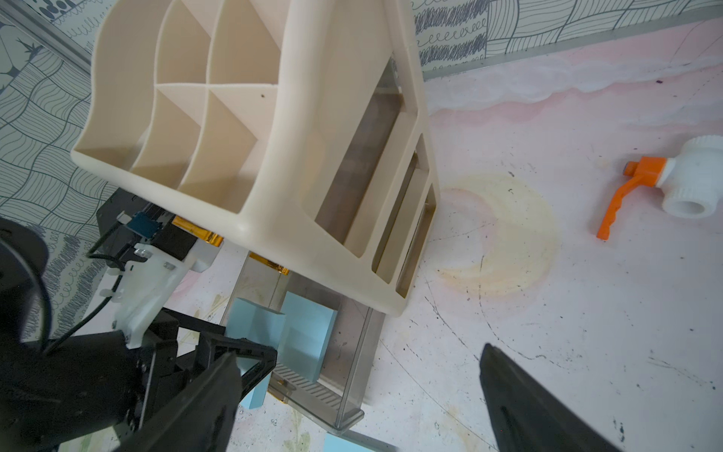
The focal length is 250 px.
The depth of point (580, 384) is 22.6 centimetres.
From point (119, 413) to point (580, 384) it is 36.1 centimetres.
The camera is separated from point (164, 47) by 15.1 centimetres.
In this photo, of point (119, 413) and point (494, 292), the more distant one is point (494, 292).
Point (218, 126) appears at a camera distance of 13.3 centimetres.
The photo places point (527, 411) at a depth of 7.1 centimetres.
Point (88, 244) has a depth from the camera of 57.2 centimetres.
